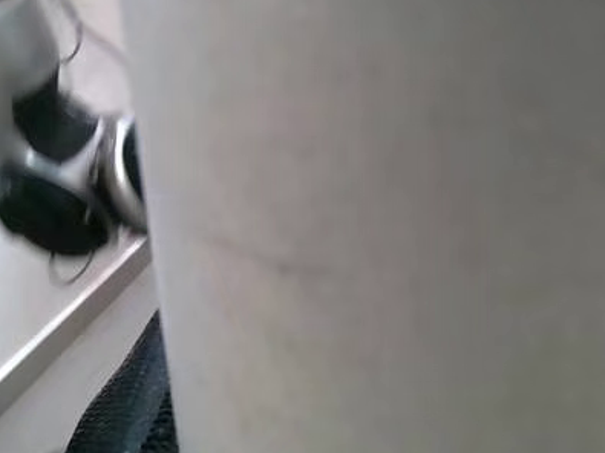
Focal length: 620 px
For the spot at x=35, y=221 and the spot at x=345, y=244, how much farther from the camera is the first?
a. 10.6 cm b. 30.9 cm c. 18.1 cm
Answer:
b. 30.9 cm
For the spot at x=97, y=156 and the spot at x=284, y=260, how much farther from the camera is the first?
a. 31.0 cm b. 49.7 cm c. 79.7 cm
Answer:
a. 31.0 cm
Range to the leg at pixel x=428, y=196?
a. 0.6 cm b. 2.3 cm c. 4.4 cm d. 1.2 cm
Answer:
c. 4.4 cm
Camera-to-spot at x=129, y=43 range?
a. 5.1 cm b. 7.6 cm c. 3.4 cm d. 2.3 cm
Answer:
a. 5.1 cm
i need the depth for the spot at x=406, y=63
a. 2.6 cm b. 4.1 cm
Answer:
b. 4.1 cm
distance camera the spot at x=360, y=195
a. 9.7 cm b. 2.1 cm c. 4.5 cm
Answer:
c. 4.5 cm
